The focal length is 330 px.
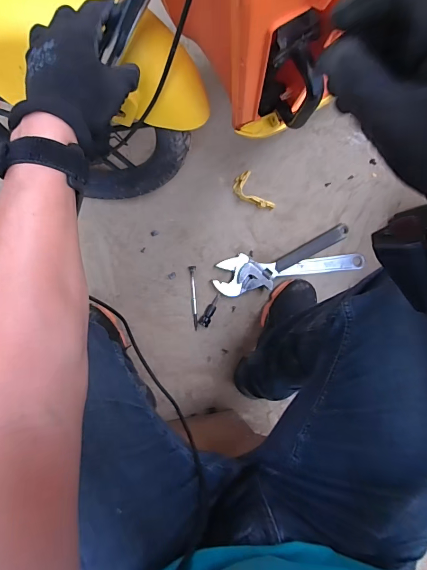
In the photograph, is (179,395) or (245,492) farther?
(179,395)

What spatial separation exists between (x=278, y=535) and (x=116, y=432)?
20.0 centimetres

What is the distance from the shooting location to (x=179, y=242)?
0.74m

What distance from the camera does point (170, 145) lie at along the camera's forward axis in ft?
1.68

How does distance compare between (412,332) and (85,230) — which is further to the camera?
(85,230)

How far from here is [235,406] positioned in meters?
0.76

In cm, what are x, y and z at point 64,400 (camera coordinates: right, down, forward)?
(-9.7, 7.4, 21.1)

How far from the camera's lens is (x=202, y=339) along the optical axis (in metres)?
0.74

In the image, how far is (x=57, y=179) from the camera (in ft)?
0.75

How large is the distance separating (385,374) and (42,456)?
30.8 centimetres

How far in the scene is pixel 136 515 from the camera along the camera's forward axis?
1.010 ft

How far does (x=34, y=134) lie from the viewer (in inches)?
8.65

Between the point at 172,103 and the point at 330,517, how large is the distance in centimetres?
51.6

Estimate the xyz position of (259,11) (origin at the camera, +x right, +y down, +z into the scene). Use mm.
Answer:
(34, -209, 237)

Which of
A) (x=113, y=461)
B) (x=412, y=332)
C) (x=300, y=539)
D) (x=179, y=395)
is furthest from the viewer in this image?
(x=179, y=395)

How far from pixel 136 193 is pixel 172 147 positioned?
0.16m

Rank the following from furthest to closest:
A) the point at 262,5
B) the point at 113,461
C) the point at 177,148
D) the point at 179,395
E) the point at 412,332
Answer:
the point at 179,395, the point at 177,148, the point at 412,332, the point at 113,461, the point at 262,5

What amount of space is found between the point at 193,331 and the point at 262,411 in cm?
24.2

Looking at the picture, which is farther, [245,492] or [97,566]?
[245,492]

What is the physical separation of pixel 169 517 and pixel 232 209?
0.58 m

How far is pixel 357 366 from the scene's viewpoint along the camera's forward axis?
37.4 cm

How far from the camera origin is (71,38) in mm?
241

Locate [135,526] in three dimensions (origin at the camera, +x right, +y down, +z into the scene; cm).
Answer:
(-7.2, 21.2, 30.8)
